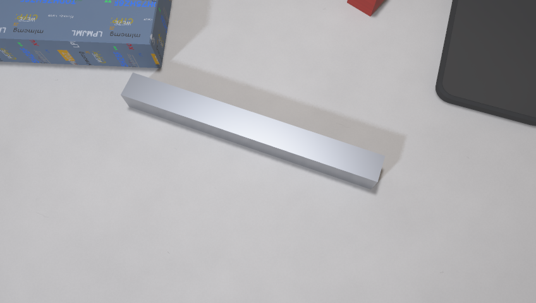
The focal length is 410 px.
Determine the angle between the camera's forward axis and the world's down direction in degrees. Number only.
20
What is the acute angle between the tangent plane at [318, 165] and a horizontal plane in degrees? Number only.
89
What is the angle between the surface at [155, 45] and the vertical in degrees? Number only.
0
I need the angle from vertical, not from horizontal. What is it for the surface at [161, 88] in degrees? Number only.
90
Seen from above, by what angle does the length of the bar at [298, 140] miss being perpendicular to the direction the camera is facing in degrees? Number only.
20
